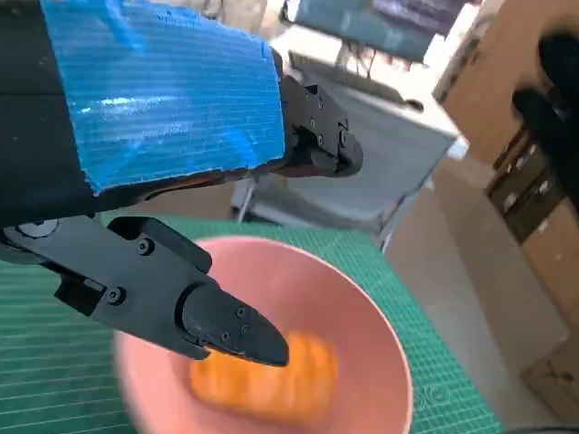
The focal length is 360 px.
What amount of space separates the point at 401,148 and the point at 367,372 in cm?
82.7

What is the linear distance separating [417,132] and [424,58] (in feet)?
1.25

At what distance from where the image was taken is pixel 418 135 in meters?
0.98

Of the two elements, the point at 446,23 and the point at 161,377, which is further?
the point at 446,23

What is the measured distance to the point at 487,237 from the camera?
2.53m

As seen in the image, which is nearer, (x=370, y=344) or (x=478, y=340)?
(x=370, y=344)

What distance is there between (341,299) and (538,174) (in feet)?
9.89

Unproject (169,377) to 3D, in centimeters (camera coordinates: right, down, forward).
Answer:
(-7.5, 10.1, 22.2)

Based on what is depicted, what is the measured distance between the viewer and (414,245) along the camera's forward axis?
2.08m

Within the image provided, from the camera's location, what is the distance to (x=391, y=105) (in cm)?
102.4

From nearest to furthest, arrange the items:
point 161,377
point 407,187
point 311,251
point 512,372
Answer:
point 161,377 → point 311,251 → point 407,187 → point 512,372

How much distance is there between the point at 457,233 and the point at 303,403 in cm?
242.8

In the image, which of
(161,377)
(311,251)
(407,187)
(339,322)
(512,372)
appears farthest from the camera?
(512,372)

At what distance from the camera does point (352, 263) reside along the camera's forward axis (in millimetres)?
494

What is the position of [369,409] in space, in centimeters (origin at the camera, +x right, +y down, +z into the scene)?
(5.7, 13.6, 25.0)

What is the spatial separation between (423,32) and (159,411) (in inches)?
50.64

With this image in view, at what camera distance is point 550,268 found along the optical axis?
2.20 metres

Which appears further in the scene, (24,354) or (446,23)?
(446,23)

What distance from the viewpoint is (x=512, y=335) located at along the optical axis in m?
1.72

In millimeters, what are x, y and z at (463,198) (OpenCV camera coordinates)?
(1442, -152, 2970)

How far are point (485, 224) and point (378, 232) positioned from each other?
1915mm

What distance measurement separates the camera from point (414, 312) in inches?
17.93

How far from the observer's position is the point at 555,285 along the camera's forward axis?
2.12 metres
